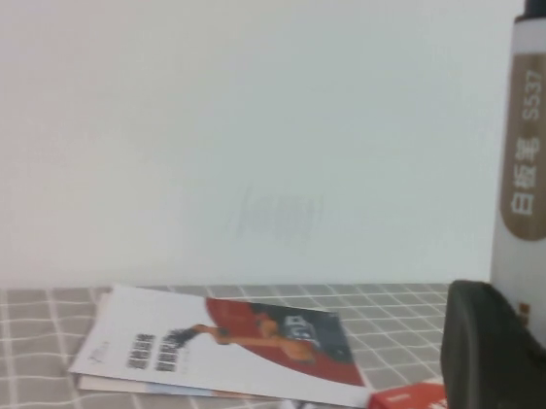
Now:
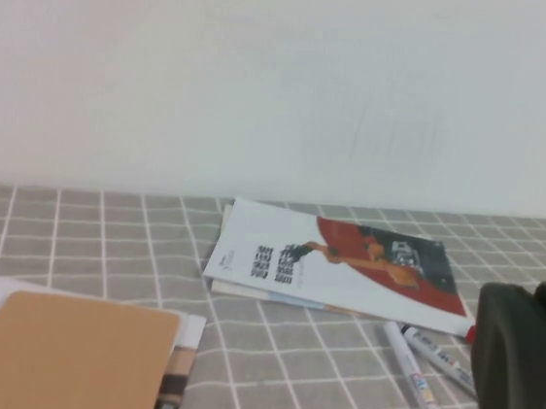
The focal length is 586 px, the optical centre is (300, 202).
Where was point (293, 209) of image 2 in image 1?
[179, 292]
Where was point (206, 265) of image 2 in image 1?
[74, 361]
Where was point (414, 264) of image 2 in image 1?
[310, 338]
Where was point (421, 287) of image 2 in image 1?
[317, 360]
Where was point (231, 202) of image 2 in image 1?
[108, 290]
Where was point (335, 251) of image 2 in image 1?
[225, 331]
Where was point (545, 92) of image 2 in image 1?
[418, 160]
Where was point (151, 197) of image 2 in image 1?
[12, 292]
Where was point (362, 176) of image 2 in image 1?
[251, 252]
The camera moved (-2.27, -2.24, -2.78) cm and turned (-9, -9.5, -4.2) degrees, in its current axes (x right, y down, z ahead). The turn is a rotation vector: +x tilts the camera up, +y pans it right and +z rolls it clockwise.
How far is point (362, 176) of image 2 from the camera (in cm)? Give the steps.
Match in image 1: (251, 252)
Lens distortion: small
Without the rotation = (251, 252) rotated by (9, 9.5, 4.2) degrees = (348, 159)
Parallax in y = 159 - 176 = -17 px
Pixels from centre = 159 - 202 = -43 px
Depth = (focal length * move down - pixels from centre * move ahead) / parallax = (586 * (-2.24) - (-43) * (-2.78)) / (-17) = (-1312.64 - 119.54) / (-17) = -1432.18 / (-17) = 84.2 cm
